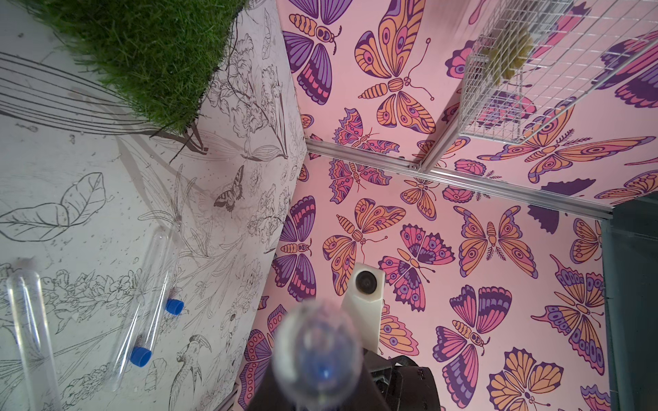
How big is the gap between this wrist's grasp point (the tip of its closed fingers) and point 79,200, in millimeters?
208

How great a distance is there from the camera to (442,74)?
1.569 feet

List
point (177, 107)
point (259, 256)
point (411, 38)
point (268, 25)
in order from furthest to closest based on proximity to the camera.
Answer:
point (259, 256)
point (411, 38)
point (268, 25)
point (177, 107)

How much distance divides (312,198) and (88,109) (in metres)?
0.637

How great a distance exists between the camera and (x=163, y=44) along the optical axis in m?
0.180

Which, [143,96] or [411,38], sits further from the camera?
[411,38]

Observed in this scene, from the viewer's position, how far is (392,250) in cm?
71.4

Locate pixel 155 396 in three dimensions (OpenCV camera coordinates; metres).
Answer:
(-0.223, 0.251, 0.317)

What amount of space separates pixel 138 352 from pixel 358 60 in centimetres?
58.2

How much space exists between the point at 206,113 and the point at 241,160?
0.371ft

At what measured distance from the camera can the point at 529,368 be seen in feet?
1.967

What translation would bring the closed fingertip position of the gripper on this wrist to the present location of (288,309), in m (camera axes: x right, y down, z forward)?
(-0.090, 0.255, 0.599)

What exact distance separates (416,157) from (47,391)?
2.707ft

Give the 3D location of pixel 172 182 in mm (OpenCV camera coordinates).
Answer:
(-165, -20, 264)

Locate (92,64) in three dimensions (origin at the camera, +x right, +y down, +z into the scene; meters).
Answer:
(-0.160, -0.091, 0.163)

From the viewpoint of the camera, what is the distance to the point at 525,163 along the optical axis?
25.07 inches

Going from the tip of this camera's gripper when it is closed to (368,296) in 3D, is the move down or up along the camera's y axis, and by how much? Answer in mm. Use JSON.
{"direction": "down", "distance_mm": 41}

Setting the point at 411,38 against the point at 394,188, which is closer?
the point at 411,38

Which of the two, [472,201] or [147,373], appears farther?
[472,201]

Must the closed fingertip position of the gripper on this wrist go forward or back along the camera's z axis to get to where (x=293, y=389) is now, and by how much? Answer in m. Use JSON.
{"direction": "back", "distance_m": 0.037}

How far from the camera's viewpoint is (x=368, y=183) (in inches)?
30.92

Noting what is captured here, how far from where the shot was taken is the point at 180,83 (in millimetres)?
204

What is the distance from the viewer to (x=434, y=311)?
655 millimetres

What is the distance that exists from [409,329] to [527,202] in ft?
1.733

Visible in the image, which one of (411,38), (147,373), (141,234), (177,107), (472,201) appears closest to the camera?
(177,107)

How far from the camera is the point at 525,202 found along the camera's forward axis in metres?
0.722

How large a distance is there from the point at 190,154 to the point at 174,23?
0.429 ft
